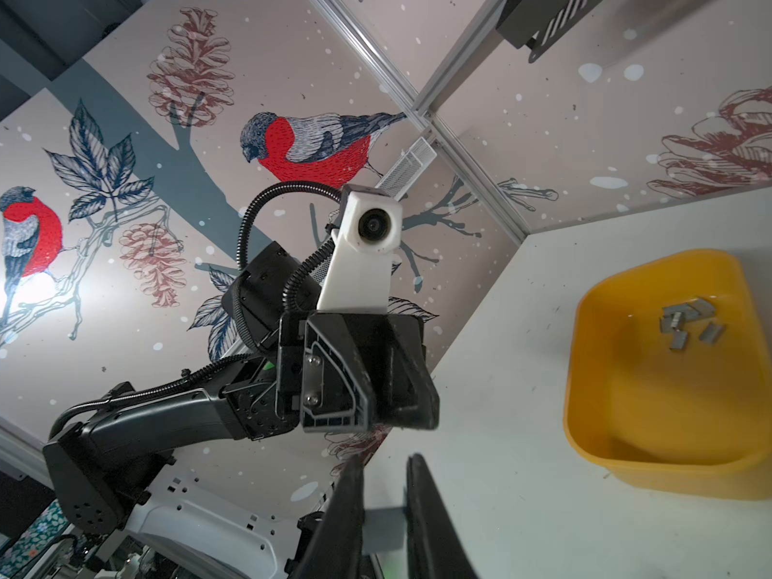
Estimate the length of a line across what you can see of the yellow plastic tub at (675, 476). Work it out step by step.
True size ~ 24.1 cm
Edges: (631, 269), (697, 495)
Size in the image = sqrt((697 - 631)**2 + (495 - 269)**2) = 235 px
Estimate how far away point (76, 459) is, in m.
0.317
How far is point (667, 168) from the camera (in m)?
0.541
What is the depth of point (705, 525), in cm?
27.0
